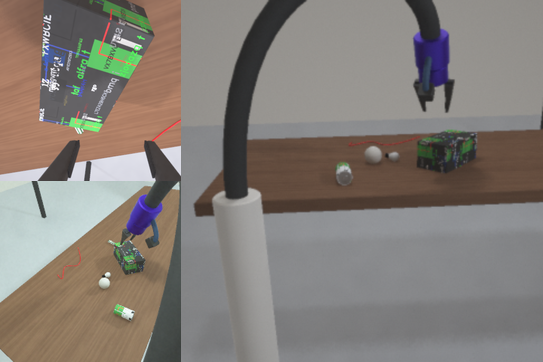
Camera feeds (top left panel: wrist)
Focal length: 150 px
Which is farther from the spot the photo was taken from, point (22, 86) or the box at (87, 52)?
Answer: point (22, 86)
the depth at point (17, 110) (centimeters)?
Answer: 31.1 cm
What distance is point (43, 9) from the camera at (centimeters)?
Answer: 11.1 cm
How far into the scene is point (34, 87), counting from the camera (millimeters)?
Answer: 261 mm
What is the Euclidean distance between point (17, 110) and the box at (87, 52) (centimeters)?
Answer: 23.6 cm
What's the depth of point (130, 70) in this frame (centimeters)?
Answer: 13.4 cm
